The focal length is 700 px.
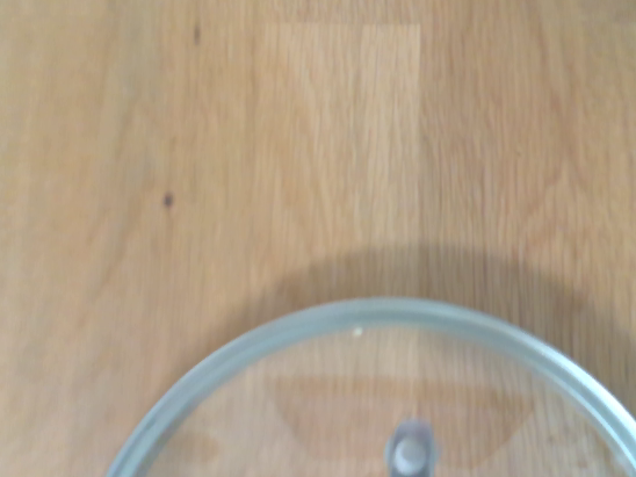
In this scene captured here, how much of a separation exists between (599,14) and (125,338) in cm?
17.8

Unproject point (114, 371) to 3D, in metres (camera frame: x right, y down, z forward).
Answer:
(-0.060, 0.039, 0.210)

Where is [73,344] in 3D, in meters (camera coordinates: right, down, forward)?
(-0.072, 0.031, 0.211)

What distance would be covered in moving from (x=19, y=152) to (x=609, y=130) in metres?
0.182

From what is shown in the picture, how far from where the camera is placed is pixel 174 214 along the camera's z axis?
0.215m

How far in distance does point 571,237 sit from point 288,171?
0.088 metres

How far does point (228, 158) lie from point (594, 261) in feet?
0.377

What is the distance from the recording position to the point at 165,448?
0.670 ft

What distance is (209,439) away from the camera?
0.204 metres

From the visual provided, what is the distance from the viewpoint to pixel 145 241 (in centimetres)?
21.4

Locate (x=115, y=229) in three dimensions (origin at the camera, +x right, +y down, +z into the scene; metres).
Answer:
(-0.062, -0.003, 0.215)

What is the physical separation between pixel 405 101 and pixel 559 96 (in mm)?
48

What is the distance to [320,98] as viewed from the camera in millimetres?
220

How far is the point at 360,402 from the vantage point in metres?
0.204

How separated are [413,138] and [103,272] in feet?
0.337

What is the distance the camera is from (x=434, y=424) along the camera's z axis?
0.663 ft

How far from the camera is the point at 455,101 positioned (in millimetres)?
219

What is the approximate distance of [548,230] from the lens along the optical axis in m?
0.212
